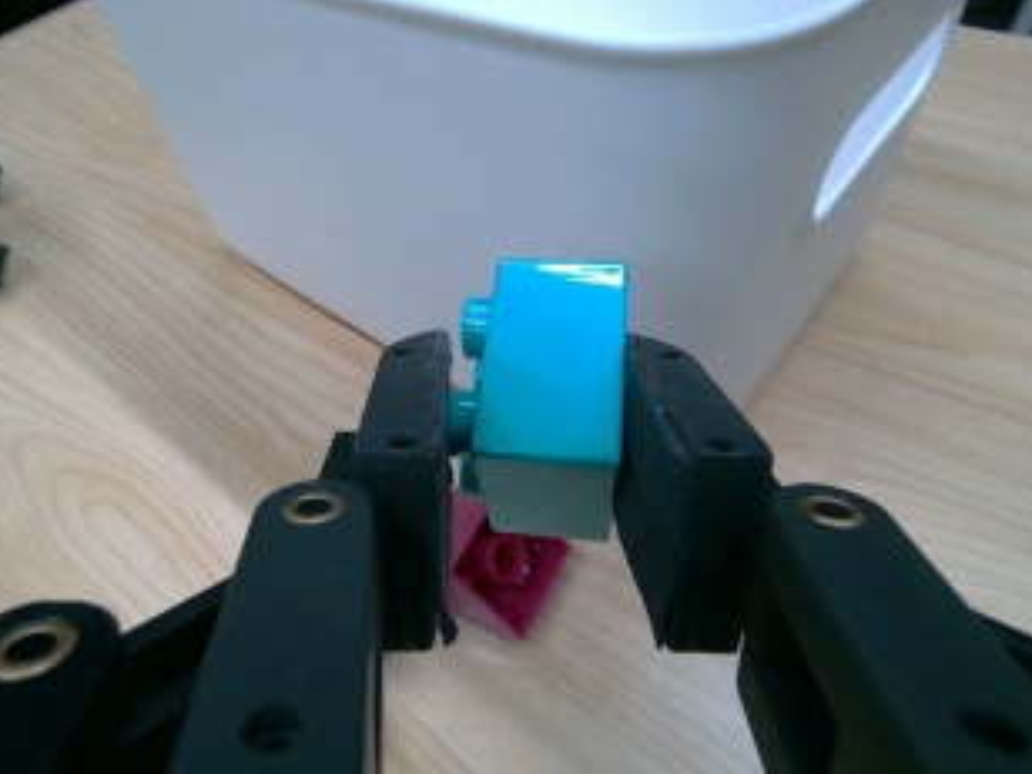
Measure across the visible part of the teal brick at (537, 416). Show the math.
Physical size ≈ 4.3 cm
Edge pixels: (532, 534), (545, 260)
Size in pixels = sqrt((545 - 532)^2 + (534 - 260)^2) = 274 px
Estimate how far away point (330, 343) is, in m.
0.292
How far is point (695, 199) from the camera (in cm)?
14.2
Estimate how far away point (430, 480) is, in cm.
7.7
